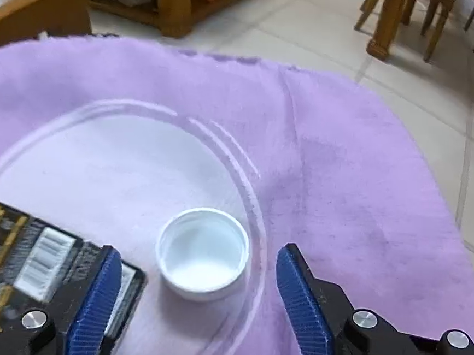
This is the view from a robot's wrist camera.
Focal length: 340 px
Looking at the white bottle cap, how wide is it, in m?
0.04
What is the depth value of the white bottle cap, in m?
0.14
